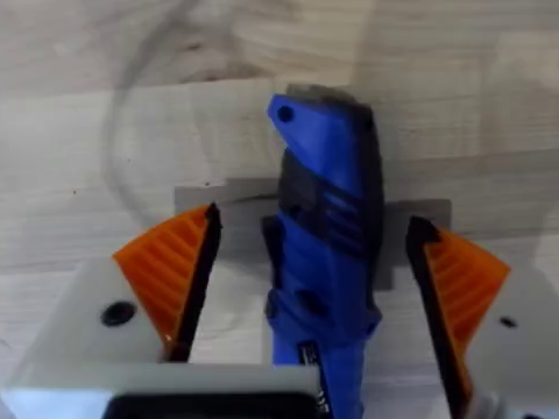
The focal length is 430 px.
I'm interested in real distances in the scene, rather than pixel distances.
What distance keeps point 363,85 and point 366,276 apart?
0.087 metres

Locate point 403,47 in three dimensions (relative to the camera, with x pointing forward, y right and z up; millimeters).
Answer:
(184, 55, 72)

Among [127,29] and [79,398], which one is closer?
[79,398]

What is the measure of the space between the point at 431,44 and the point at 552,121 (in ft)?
0.225

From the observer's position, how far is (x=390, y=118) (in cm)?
19.5

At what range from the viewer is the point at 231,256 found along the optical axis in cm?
22.9

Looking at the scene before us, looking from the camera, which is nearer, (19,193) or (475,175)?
(475,175)

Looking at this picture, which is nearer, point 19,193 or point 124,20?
point 124,20

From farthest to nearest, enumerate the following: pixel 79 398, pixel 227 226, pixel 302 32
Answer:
pixel 227 226 > pixel 302 32 > pixel 79 398

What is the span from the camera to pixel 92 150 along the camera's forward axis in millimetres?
214

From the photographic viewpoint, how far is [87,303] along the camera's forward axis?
0.508ft

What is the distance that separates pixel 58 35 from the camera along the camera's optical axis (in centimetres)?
19.5

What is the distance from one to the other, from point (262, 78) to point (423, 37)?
0.073 meters

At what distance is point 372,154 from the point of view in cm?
17.9

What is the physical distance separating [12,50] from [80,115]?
0.039m

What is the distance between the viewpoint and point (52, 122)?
0.210 m

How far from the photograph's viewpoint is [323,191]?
17.9 centimetres

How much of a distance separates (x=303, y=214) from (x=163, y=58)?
9.4 centimetres

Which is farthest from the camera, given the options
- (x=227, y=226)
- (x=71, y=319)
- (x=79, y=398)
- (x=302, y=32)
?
(x=227, y=226)

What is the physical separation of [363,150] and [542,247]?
0.116 meters

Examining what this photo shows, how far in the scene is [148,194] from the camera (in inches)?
8.64

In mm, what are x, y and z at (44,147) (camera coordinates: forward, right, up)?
(215, -113, 30)

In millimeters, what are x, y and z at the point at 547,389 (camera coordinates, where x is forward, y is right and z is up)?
(99, 65, -44)
